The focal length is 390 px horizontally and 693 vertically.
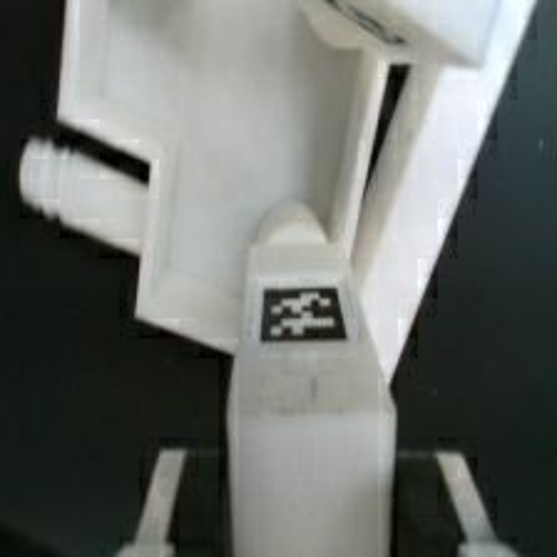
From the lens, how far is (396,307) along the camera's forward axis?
139 millimetres

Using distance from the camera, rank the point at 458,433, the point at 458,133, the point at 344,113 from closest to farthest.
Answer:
1. the point at 458,133
2. the point at 344,113
3. the point at 458,433

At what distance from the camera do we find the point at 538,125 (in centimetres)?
16.0

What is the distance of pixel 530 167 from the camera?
6.42 inches

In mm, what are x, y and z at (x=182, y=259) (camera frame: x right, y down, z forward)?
(-41, -3, 162)

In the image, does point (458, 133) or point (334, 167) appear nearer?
point (458, 133)

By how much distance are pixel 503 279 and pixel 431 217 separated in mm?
59

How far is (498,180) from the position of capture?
16.3 cm

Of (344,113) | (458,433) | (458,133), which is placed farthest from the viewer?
(458,433)

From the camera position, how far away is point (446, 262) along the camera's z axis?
0.168 metres

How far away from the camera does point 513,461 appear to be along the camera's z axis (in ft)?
0.605

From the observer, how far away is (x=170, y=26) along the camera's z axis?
0.148m

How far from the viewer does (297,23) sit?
148mm

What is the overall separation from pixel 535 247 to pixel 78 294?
0.193m

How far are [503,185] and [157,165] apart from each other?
0.138m

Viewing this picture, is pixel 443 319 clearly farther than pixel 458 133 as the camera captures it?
Yes

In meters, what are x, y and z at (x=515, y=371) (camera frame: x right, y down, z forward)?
(0.105, 0.025, 0.177)

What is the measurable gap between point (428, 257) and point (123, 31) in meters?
0.121

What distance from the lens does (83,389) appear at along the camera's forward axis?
169mm

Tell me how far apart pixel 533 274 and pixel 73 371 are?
199 mm

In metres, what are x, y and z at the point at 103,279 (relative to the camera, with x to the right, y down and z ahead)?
(-0.074, 0.001, 0.162)

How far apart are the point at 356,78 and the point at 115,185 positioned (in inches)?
3.73

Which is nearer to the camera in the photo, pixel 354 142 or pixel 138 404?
pixel 354 142
